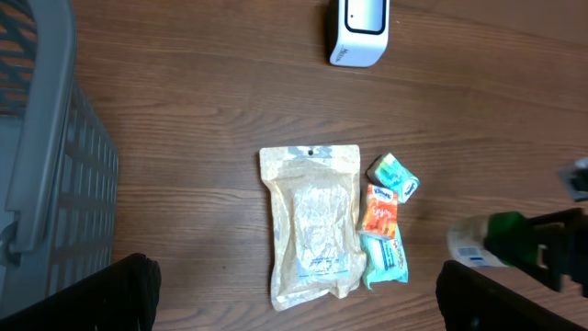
### Using clock directions with 12 straight ahead, is the barcode at (464,251) nearer 3 o'clock or 9 o'clock for someone behind the camera facing the same way?
3 o'clock

### Someone sees this photo directly on a screen. Which half, right or left, should they look at to find the barcode at (464,251)?
right

